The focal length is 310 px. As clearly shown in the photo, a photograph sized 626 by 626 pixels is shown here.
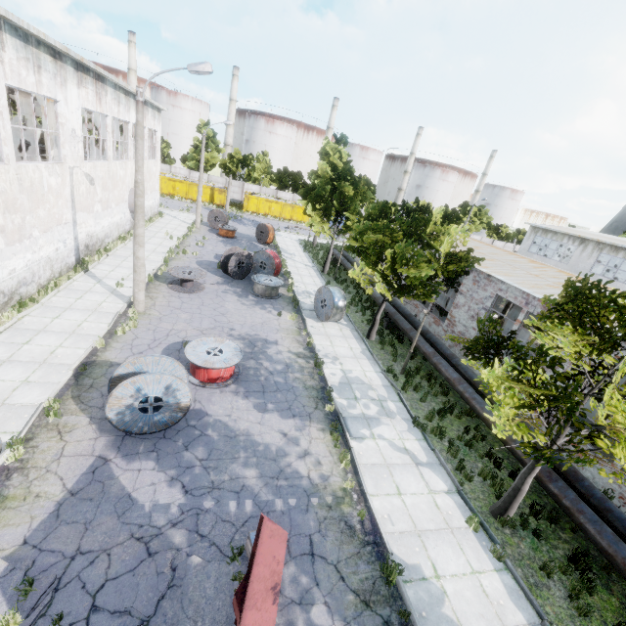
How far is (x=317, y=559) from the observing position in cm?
692

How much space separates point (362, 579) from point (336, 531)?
1053 mm

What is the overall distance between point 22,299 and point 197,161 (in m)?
46.9

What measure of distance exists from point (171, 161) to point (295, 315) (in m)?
57.1

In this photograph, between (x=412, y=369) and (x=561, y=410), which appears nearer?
(x=561, y=410)

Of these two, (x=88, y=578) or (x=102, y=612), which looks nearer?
(x=102, y=612)

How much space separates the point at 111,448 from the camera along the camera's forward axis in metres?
8.20

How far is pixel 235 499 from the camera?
7.73 meters

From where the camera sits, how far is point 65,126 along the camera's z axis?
14766 mm

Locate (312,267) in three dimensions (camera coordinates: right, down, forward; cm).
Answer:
(-4, -414, 2850)

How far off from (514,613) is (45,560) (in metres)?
9.67

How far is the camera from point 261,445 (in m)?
9.37

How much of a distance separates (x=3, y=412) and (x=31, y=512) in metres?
3.47

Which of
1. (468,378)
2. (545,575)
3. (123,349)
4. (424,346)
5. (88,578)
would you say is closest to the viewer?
(88,578)

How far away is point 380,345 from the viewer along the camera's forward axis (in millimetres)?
17203

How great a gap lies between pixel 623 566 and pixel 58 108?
25230 millimetres

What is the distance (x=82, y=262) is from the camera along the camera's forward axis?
57.0 ft

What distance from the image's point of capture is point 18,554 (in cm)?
587

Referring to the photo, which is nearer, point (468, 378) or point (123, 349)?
point (123, 349)

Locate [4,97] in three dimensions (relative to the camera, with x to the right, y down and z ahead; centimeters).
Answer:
(-1080, -755, 1095)

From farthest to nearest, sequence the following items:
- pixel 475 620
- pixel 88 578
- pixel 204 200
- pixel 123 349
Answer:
pixel 204 200 > pixel 123 349 > pixel 475 620 > pixel 88 578

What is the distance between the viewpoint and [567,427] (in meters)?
7.70

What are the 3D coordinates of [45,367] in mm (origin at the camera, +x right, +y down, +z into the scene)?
(-8761, 1778, 10250)
